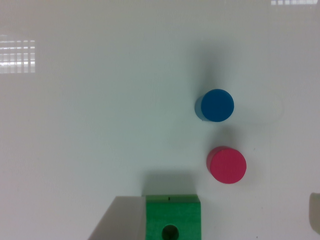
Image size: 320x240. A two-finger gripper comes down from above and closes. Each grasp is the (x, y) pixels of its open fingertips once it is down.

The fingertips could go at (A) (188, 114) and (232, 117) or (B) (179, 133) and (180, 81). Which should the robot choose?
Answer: A

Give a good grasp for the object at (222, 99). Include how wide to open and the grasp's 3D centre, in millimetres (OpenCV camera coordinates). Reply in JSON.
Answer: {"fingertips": [[210, 79], [212, 132]], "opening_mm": 50, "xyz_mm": [49, -13, 294]}

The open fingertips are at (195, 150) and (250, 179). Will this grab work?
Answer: Yes

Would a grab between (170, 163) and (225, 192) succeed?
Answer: No

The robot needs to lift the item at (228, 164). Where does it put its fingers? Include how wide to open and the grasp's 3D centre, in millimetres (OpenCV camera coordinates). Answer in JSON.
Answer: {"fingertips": [[205, 182], [243, 142]], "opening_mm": 58, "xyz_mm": [66, 45, 318]}

